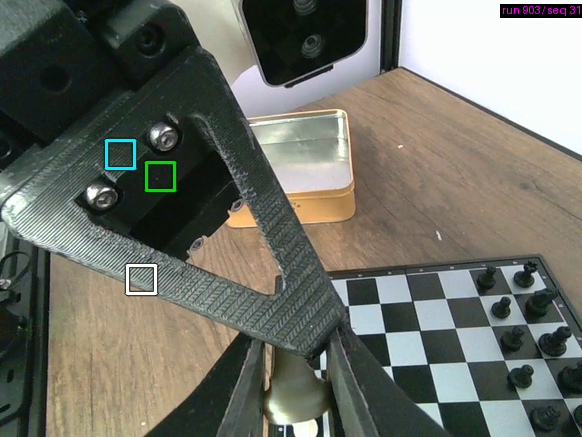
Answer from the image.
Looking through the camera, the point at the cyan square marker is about 9cm away.
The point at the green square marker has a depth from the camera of 10cm.
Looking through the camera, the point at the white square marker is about 8cm away.
